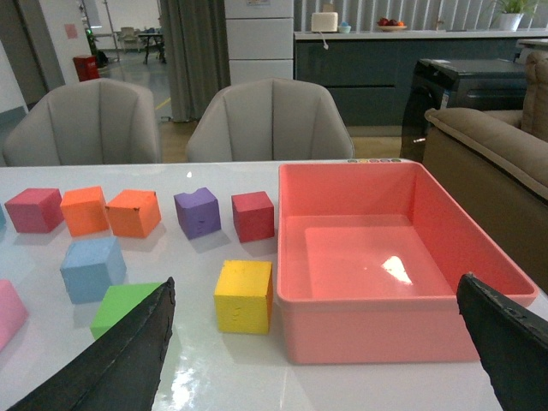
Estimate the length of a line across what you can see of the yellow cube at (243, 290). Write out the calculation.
True span ~ 8.6 cm
Edge pixels: (243, 260), (243, 333)
Apparent span = 333 - 260 = 73 px
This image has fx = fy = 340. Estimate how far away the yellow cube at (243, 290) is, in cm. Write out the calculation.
Depth = focal length * true span / apparent span = 340 * 8.6 / 73 = 40.1 cm
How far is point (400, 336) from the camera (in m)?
0.339
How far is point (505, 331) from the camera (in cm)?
8.0
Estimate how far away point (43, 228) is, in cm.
60.4
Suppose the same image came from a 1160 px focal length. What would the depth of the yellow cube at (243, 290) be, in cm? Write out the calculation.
Depth = focal length * true span / apparent span = 1160 * 8.6 / 73 = 136.7 cm
